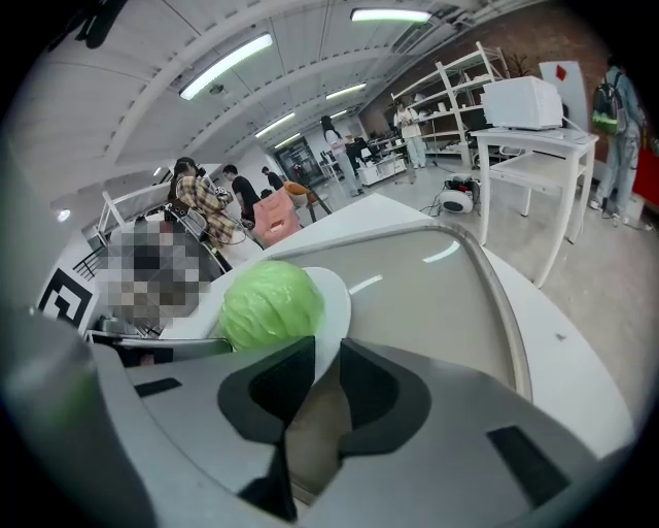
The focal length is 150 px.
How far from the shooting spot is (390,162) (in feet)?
9.156

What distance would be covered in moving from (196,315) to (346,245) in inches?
15.28

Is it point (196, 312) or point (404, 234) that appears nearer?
point (404, 234)

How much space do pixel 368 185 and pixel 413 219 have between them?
3344 mm

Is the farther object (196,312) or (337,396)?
(196,312)

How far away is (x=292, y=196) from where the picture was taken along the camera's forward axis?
6.787ft

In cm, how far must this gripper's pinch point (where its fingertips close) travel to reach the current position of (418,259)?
11.8

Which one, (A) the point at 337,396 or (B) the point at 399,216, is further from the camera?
(B) the point at 399,216

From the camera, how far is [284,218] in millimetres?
2074

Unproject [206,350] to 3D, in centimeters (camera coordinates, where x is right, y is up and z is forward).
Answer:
(-10.8, -7.9, 10.6)

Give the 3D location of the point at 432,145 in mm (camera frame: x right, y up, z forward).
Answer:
(2629, 2882, 2931)

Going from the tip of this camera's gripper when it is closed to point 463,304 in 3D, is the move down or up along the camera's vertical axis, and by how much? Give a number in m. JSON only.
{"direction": "up", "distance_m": 0.021}

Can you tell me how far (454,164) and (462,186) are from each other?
6.319 feet

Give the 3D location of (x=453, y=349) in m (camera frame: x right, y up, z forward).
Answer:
(0.079, -0.055, 0.074)

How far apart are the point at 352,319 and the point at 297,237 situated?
0.261 m

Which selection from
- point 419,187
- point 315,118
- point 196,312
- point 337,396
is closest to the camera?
point 337,396

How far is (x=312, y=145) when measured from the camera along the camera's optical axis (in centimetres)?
469.2

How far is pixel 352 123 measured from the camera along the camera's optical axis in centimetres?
452.3

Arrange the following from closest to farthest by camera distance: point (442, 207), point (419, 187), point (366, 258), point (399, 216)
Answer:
point (366, 258), point (399, 216), point (442, 207), point (419, 187)

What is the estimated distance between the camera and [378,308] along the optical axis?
124 millimetres

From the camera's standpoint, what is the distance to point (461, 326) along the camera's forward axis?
0.081m

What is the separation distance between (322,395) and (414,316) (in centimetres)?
8.9

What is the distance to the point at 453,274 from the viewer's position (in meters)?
0.112

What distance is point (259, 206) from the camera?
2.273 metres

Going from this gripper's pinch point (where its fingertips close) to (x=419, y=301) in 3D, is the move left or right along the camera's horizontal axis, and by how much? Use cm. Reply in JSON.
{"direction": "right", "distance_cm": 8.0}

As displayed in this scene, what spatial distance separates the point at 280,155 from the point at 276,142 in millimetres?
457

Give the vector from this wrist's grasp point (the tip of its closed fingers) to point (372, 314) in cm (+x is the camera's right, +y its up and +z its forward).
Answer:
(4.4, 0.9, 1.7)
